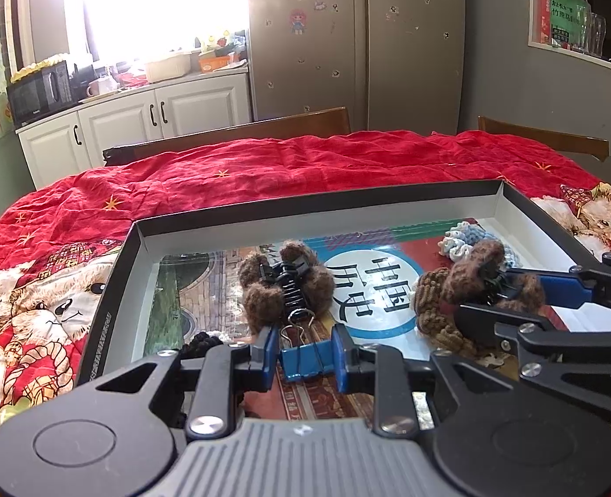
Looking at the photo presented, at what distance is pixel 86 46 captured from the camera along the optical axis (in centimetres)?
140.1

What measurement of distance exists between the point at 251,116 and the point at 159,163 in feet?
4.077

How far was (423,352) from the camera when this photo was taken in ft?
0.539

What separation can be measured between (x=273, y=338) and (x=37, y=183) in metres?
2.077

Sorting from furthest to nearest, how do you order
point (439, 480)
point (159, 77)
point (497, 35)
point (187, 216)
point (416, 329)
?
point (159, 77) > point (497, 35) > point (187, 216) > point (416, 329) > point (439, 480)

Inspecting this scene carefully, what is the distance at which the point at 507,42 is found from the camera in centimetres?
93.7

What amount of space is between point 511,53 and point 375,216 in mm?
1277

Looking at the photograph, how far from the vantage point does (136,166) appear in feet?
1.307

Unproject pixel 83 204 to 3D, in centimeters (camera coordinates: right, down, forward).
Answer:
(-26.9, -5.4, 32.8)

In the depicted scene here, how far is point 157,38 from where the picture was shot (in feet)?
5.015

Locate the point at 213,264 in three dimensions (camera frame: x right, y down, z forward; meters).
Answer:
(-0.066, 0.012, 0.226)

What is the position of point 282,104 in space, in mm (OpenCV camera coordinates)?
(-90, -554, 1178)

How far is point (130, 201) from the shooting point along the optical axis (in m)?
0.322

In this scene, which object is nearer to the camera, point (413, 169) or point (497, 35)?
point (413, 169)

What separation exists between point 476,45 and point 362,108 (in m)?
0.646

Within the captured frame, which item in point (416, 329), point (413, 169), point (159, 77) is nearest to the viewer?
point (416, 329)

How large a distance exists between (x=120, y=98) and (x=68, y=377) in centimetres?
161.1

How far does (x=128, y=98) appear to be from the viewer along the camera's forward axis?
1.320m

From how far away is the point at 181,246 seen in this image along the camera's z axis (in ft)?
0.763

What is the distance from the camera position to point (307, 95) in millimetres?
1170

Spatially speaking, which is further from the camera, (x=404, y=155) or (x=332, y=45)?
(x=332, y=45)

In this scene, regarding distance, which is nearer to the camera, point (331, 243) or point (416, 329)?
point (416, 329)

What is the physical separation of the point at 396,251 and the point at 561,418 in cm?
18.9
